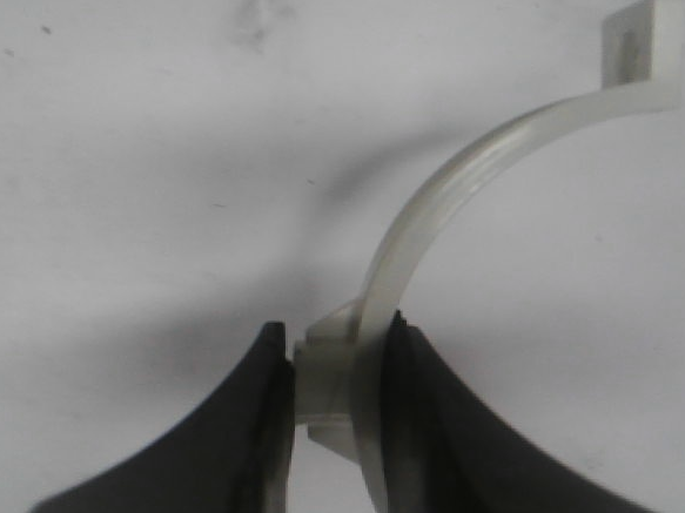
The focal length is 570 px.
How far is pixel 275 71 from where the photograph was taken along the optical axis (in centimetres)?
19.5

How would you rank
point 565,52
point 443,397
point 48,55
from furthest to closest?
point 565,52, point 48,55, point 443,397

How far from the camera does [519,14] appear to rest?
207mm

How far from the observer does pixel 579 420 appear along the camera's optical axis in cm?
22.0

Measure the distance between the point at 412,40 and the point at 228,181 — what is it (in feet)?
0.268

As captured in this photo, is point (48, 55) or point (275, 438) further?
point (48, 55)

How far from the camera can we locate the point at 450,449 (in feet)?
0.251

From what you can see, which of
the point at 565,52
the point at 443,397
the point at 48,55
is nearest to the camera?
the point at 443,397

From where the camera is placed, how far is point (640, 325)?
22.4 cm

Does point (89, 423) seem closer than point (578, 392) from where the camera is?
Yes

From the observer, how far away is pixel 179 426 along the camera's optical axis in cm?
8.1

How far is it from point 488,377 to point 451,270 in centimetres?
4.2

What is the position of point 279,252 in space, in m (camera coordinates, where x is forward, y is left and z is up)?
(0.200, 0.022, 0.001)

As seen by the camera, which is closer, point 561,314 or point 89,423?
point 89,423

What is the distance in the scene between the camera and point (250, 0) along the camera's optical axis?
19.2 centimetres

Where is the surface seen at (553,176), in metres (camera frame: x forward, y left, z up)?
(0.213, -0.078, 0.030)

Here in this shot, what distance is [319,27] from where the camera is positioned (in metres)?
0.196

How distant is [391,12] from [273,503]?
166 mm

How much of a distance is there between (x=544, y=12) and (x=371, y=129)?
78 mm

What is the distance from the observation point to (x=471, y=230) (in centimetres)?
20.9

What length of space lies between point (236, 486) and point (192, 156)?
0.146m

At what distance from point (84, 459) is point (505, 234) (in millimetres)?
164

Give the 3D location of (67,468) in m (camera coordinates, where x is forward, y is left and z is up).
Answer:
(0.194, 0.090, -0.070)
